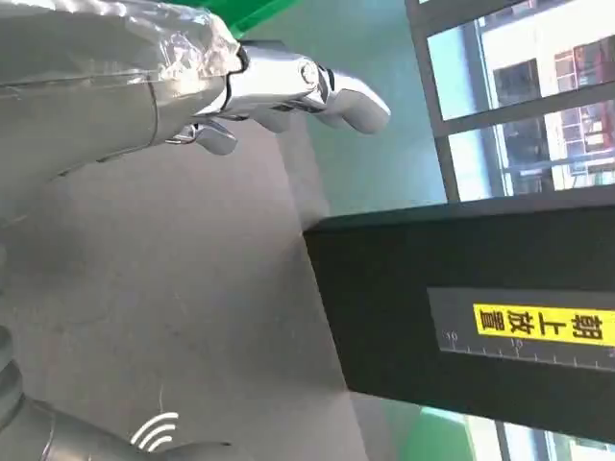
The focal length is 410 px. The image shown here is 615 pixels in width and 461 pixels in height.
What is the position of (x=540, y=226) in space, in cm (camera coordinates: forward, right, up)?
(22.8, 12.6, 0.2)

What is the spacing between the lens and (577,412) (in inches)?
9.79

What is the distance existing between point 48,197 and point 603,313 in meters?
0.282

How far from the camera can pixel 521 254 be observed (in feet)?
0.781

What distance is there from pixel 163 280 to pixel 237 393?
93 mm

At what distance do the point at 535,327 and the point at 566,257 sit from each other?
0.154ft

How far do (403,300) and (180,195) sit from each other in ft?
0.549

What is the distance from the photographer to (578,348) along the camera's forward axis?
0.774ft

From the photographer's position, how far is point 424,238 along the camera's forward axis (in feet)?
0.882

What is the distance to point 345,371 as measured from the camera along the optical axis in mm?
356

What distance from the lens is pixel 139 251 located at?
0.699ft

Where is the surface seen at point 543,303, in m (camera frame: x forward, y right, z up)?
(0.239, 0.134, -0.042)

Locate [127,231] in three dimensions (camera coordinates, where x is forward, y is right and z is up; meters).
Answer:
(0.208, -0.093, -0.001)

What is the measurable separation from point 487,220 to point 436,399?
0.473 ft

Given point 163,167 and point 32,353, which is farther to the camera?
point 163,167

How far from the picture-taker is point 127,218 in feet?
0.683

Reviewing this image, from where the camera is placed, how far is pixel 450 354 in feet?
0.938

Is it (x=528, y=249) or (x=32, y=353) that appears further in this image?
(x=528, y=249)

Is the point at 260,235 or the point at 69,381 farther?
the point at 260,235

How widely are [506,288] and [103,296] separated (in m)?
0.224

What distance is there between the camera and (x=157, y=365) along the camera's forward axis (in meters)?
0.216
